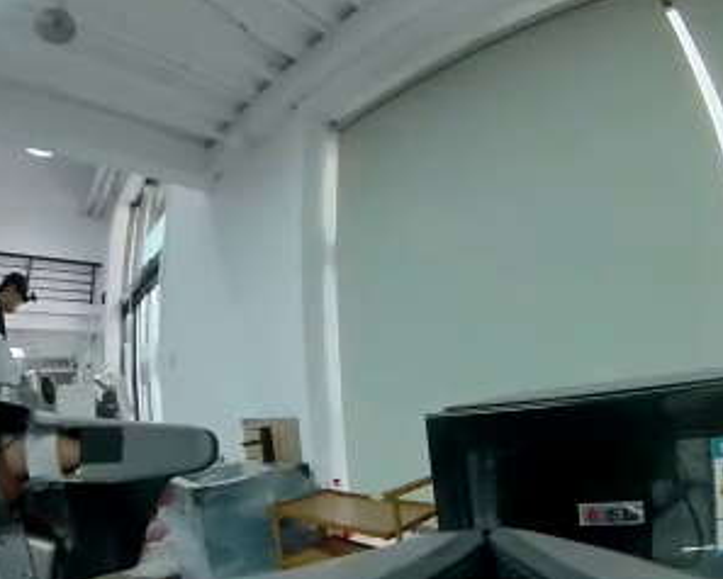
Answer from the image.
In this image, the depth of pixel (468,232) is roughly 1.31 m.
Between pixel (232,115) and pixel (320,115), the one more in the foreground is pixel (320,115).
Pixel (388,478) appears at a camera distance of 1.42 m.
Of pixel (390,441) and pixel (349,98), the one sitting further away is pixel (349,98).
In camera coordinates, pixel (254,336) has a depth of 1.93 m.
